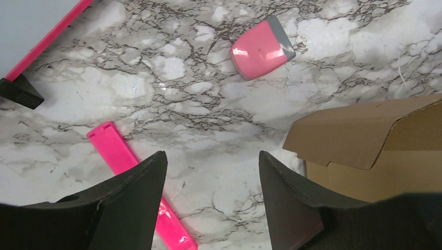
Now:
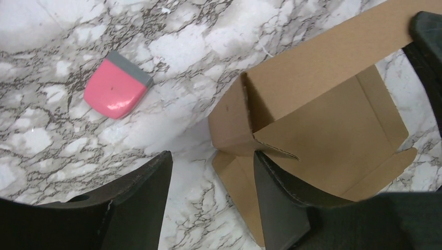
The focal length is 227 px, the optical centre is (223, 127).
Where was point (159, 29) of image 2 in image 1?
[314, 11]
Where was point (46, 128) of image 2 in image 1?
[184, 62]
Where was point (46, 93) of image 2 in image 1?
[197, 30]
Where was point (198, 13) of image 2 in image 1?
[356, 10]
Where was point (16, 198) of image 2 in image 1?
[139, 110]
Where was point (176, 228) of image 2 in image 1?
[247, 197]
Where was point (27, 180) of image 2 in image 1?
[152, 99]
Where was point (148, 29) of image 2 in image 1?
[305, 7]
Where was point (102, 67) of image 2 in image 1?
[259, 27]
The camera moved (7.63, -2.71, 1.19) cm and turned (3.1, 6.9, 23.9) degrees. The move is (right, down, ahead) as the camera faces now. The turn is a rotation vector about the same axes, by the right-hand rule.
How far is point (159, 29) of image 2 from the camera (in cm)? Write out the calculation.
Match in image 1: (314, 11)
Lens distortion: small
Corrected for the turn = (314, 11) rotated by (-3.1, -6.9, -23.9) degrees = (234, 9)
Parallax in x = 234 - 159 = 75 px
Pixels from centre = 234 - 223 = 11 px
Depth = (focal length · move right - pixels from centre · move ahead) / parallax = (227 · 7.63 - 11 · 1.19) / 75 = (1732.01 - 13.09) / 75 = 1718.92 / 75 = 22.9 cm
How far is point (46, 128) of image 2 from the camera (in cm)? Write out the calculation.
Match in image 1: (184, 62)
Lens distortion: small
Corrected for the turn = (184, 62) rotated by (-3.1, -6.9, -23.9) degrees = (135, 100)
Parallax in x = 135 - 46 = 89 px
Pixels from centre = 135 - 223 = -88 px
Depth = (focal length · move right - pixels from centre · move ahead) / parallax = (227 · 7.63 - (-88) · 1.19) / 89 = (1732.01 - (-104.72)) / 89 = 1836.73 / 89 = 20.6 cm
